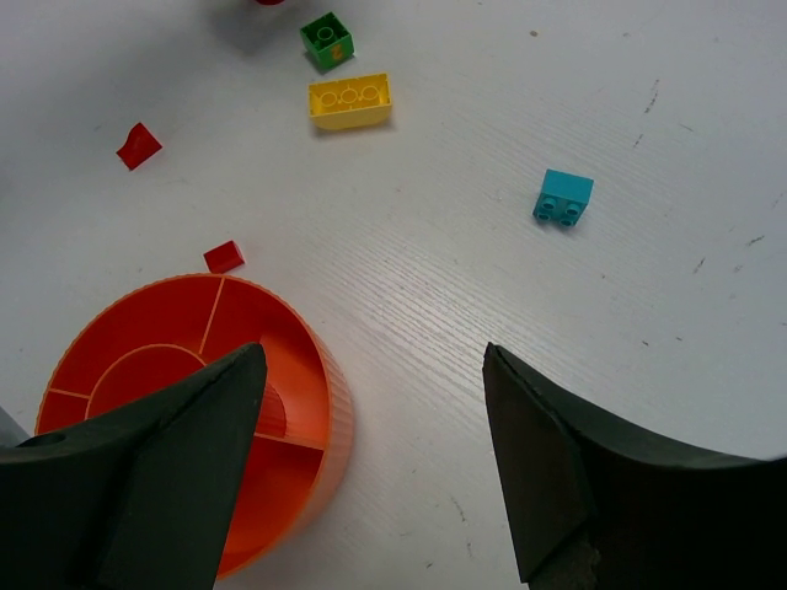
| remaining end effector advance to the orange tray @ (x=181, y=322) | 0.084 m |
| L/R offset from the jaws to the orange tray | left 0.117 m |
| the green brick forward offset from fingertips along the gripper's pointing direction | 0.339 m |
